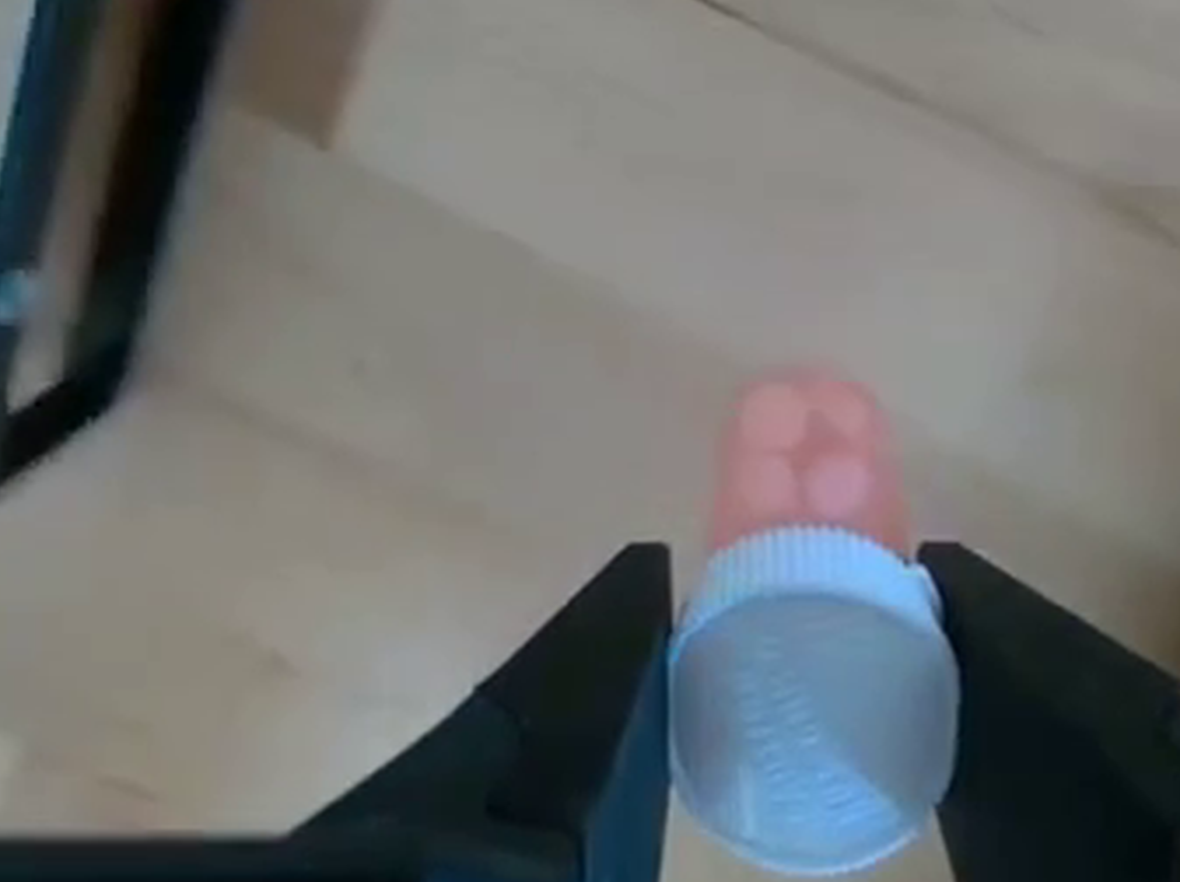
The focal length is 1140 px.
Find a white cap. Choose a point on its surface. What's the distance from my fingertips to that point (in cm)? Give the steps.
Where the fingertips would meet: at (809, 581), depth ≈ 10.9 cm
White cap: at (814, 663), depth ≈ 9.1 cm
Forward = object depth - fingertip depth = 9.1 - 10.9 = -1.8 cm
Right of the fingertips ≈ -0.1 cm
Down from the fingertips ≈ 0.4 cm
Straight-line distance = √(forward² + right² + down²) = √((-1.8)² + (-0.1)² + 0.4²) = 1.8 cm
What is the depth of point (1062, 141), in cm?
16.5
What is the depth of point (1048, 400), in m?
0.18
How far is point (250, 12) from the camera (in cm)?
16.9
